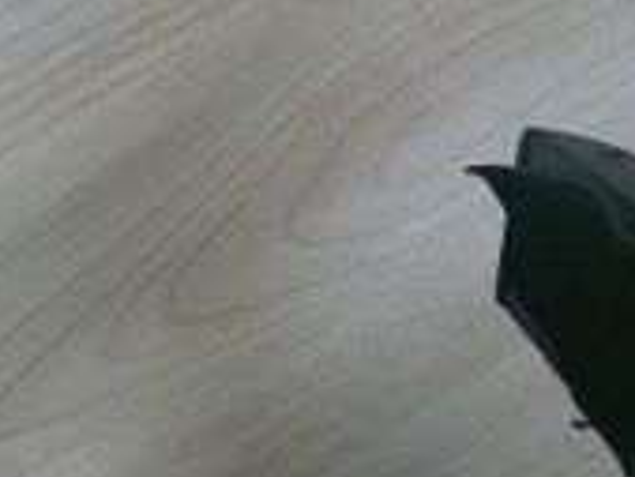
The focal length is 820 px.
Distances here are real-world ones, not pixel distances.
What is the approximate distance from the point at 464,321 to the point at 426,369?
0.044ft

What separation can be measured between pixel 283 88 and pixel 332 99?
0.011 m

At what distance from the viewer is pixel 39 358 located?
164mm

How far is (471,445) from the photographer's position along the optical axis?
0.612 ft

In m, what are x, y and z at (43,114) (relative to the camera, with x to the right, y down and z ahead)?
(-0.056, -0.025, 0.161)

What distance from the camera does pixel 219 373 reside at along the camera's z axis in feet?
0.568

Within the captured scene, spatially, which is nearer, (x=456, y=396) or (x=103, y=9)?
(x=103, y=9)

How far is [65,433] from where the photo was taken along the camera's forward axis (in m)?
0.167

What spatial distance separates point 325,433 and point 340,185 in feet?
0.175

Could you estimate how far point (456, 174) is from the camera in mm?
181

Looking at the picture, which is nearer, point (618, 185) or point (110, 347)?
point (618, 185)

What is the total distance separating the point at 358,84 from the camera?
174mm

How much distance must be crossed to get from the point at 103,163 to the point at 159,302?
31 millimetres

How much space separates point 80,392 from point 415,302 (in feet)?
0.241

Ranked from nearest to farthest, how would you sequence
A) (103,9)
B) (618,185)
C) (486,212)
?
(618,185) → (103,9) → (486,212)

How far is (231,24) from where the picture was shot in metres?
0.168

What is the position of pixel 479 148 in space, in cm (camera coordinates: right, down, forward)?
(3.4, -1.9, 18.2)

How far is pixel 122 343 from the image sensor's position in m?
0.168

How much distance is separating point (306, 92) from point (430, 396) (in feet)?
0.232

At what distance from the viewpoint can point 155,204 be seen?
16.7 cm

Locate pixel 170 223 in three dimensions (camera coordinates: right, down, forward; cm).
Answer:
(-3.1, -0.3, 16.8)

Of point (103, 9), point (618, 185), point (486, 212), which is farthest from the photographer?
point (486, 212)

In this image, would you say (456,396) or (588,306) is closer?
(588,306)
